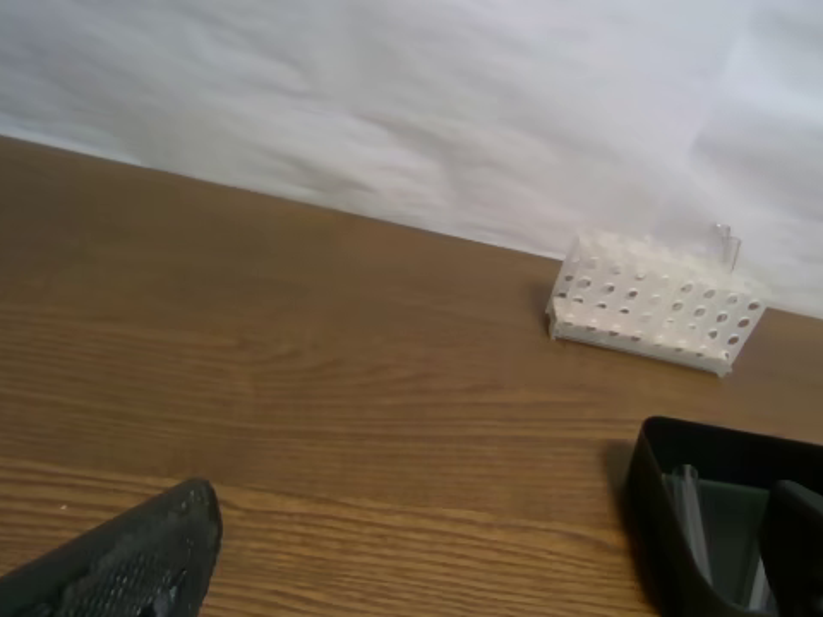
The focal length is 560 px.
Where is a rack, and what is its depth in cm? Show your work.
Pixel: (655, 300)
Edges: (563, 265), (764, 311)
Apparent span = √((764 - 563)² + (311 - 265)²) = 206 px
Actual span ≈ 19.1 cm
Distance from the camera = focal length × actual span / apparent span = 560 × 19.1 / 206 = 51.9 cm
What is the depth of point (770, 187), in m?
0.641
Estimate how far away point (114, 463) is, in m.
0.285
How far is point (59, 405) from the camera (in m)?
0.306
